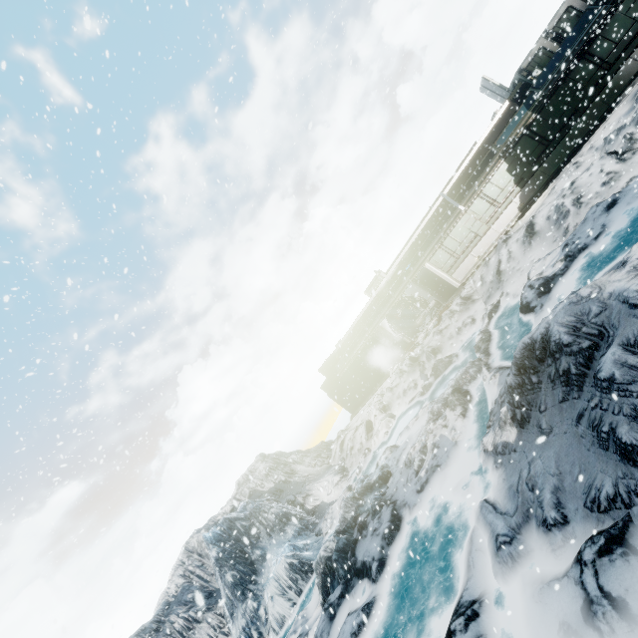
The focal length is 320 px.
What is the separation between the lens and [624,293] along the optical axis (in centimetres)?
547

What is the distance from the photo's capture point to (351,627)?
881cm

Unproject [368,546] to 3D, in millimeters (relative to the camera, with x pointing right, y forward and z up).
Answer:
(1651, 10672, -7620)

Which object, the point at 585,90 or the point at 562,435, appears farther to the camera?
the point at 585,90

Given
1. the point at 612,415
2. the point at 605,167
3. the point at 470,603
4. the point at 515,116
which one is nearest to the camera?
the point at 612,415

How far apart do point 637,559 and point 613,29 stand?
71.6 ft

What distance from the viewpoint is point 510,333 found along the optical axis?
12898 mm

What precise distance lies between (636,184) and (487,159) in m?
14.9

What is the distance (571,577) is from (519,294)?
38.2 ft

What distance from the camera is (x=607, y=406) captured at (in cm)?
513

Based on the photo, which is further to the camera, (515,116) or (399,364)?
(399,364)

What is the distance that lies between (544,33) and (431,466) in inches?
894

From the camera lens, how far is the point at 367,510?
12086 millimetres

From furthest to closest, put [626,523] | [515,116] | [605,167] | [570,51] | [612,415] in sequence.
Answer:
1. [515,116]
2. [570,51]
3. [605,167]
4. [612,415]
5. [626,523]

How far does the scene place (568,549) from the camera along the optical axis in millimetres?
5105

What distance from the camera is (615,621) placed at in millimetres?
3992

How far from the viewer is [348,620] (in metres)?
9.22

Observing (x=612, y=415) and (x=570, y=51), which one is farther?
(x=570, y=51)

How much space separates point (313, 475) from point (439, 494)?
16.3 metres

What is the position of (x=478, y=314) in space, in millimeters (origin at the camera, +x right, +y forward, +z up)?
(8380, 16812, 236)

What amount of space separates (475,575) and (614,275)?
648 centimetres

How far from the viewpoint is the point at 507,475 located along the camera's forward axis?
7.27m

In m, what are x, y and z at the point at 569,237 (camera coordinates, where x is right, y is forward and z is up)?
(9.76, 12.42, 3.16)
